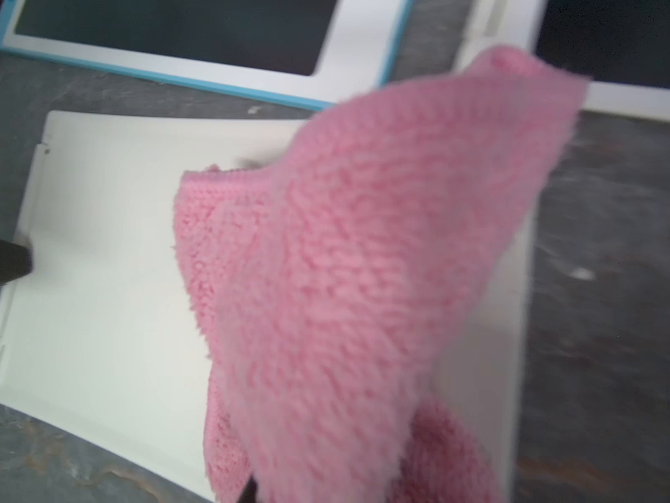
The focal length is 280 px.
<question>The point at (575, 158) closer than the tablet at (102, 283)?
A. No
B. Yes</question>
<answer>B</answer>
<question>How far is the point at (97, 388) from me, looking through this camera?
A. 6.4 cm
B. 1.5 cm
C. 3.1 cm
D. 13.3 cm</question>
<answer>D</answer>
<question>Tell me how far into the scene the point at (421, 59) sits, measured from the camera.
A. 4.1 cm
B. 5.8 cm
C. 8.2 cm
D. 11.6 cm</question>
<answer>D</answer>
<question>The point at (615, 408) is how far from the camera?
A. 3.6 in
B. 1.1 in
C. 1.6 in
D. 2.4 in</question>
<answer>A</answer>
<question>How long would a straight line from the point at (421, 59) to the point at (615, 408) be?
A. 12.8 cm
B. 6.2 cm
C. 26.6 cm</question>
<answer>A</answer>
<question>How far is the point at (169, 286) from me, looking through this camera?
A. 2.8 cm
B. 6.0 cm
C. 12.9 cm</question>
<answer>C</answer>
